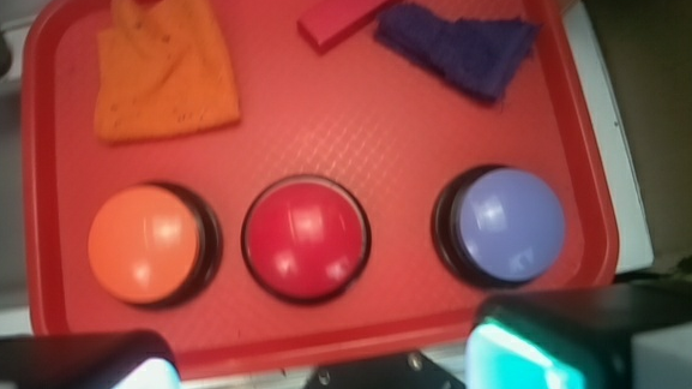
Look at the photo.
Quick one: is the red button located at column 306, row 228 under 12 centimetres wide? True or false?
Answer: true
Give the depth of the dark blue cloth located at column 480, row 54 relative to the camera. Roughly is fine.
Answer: 11 inches
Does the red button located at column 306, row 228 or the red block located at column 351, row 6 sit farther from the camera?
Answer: the red block
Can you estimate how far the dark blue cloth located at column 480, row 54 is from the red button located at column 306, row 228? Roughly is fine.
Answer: 7 inches
